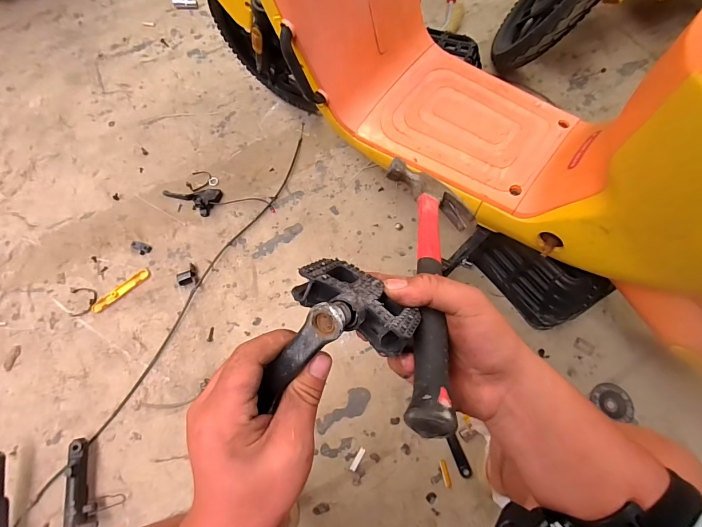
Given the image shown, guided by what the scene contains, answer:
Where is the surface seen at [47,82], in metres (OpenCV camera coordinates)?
(-0.971, -0.578, 1.139)

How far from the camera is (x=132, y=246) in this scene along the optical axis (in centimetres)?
93.1

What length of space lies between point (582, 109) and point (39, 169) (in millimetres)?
1610

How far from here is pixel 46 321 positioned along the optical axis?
0.868 metres

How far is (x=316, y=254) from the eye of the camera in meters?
0.913

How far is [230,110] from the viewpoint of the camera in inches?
42.80

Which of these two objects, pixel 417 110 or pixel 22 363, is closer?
pixel 417 110

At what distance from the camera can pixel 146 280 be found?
2.966 ft

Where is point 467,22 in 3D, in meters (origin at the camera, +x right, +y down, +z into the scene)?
(0.382, -0.790, 1.172)

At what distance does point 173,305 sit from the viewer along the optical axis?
882 mm

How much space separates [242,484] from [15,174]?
4.209ft

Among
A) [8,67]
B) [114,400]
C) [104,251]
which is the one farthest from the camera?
[8,67]

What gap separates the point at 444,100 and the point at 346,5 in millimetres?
249

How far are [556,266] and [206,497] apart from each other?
2.241ft

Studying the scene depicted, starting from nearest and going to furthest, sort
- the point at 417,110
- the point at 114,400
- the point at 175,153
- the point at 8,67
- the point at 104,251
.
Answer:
the point at 417,110 < the point at 114,400 < the point at 104,251 < the point at 175,153 < the point at 8,67

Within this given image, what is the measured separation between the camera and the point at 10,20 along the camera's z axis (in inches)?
49.52

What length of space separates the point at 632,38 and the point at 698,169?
47.27 inches

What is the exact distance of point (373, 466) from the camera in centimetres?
76.6

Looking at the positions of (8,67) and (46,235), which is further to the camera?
(8,67)

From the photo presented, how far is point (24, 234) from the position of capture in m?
0.956

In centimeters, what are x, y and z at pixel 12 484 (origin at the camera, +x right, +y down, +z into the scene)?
(-71.2, 46.5, 75.1)

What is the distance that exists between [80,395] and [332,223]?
71.5cm

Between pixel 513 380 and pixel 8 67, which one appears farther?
pixel 8 67
